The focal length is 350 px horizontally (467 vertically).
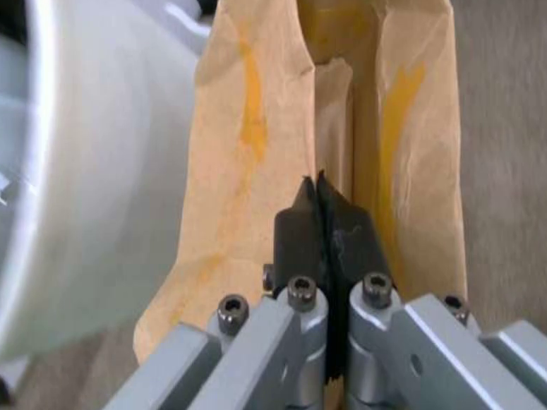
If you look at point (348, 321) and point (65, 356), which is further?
point (65, 356)

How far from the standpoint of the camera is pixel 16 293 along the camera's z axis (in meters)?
0.17

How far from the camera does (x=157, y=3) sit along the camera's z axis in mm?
837

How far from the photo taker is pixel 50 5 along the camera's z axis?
0.17 metres

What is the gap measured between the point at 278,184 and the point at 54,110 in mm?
111

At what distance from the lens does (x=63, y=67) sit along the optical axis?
17.2 cm

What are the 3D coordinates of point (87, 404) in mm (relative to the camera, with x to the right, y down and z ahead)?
(-326, 263, 612)

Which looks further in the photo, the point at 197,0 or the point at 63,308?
the point at 197,0

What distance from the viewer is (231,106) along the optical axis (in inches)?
6.65

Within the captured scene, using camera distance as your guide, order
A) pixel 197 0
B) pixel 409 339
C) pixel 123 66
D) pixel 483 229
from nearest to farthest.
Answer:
pixel 409 339, pixel 123 66, pixel 483 229, pixel 197 0

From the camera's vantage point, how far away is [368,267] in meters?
0.10

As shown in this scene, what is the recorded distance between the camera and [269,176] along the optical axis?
0.503 ft

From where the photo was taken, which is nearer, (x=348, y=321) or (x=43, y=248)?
(x=348, y=321)

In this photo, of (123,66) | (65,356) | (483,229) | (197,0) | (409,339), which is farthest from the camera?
(197,0)

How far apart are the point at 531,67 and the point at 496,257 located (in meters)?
0.27

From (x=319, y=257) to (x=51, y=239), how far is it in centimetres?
14.2

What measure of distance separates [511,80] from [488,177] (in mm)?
150

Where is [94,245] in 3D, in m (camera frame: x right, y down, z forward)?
(-0.102, 0.017, 0.199)

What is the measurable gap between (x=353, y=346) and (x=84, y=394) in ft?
2.22

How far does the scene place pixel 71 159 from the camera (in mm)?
176

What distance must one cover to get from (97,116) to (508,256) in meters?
0.50

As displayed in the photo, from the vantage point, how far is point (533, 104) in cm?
52.4

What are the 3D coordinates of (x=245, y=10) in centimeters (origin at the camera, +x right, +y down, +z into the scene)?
(-1.3, -6.8, 15.9)
